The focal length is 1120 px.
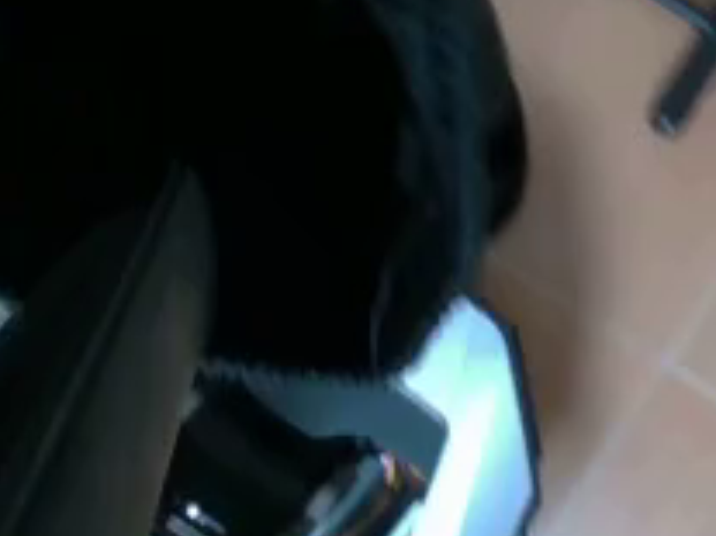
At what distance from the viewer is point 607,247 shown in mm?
1198

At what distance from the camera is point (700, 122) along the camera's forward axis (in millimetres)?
1167

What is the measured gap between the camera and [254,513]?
103.9 cm

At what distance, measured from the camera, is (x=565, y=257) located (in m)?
1.208

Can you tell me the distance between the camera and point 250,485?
1049 mm

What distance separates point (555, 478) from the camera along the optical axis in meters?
1.219

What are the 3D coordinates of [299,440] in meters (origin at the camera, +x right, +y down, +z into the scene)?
(-0.050, 0.159, 1.058)

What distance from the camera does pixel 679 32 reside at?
1.163 m

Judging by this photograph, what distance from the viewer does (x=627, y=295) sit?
1.196 m

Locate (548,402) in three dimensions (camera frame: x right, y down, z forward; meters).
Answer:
(0.210, 0.147, 1.219)

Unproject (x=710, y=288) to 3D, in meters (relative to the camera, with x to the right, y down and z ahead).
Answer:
(0.381, 0.022, 1.176)

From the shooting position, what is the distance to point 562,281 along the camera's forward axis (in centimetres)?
121.0
